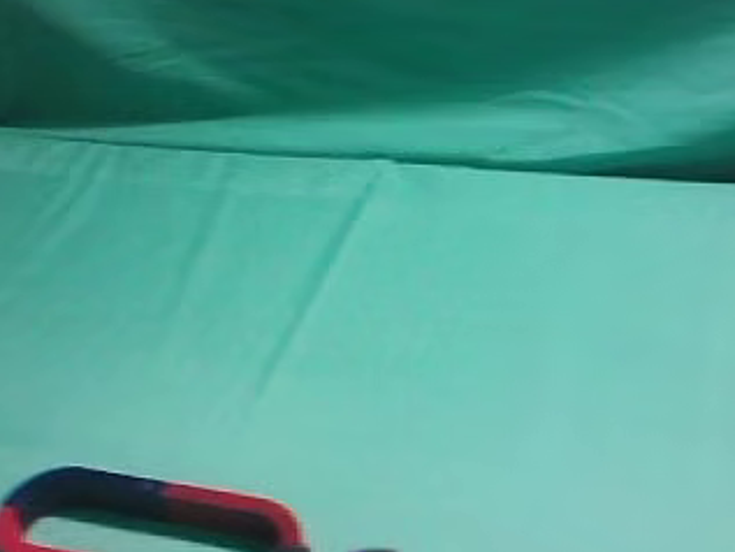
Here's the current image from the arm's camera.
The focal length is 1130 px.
lens-to-point (15, 209) distance: 83.8 cm.
line length point (376, 525) to point (532, 61): 36.0 cm.
sensor-to-point (532, 61) distance: 77.1 cm.
lens-to-point (692, 478) distance: 55.0 cm.
